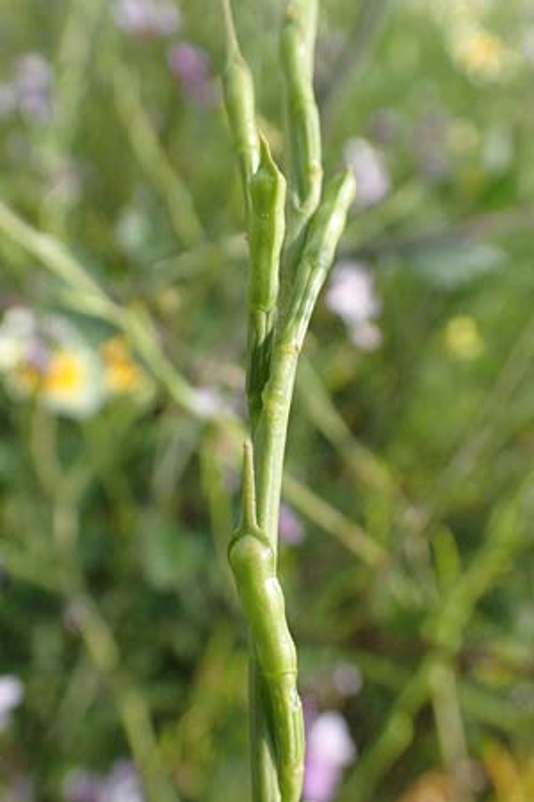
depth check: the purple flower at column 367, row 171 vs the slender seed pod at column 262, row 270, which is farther purple flower
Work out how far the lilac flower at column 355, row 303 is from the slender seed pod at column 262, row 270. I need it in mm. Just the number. 183
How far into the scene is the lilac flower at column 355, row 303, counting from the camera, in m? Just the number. 0.354
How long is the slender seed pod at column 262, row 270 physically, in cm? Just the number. 3.2
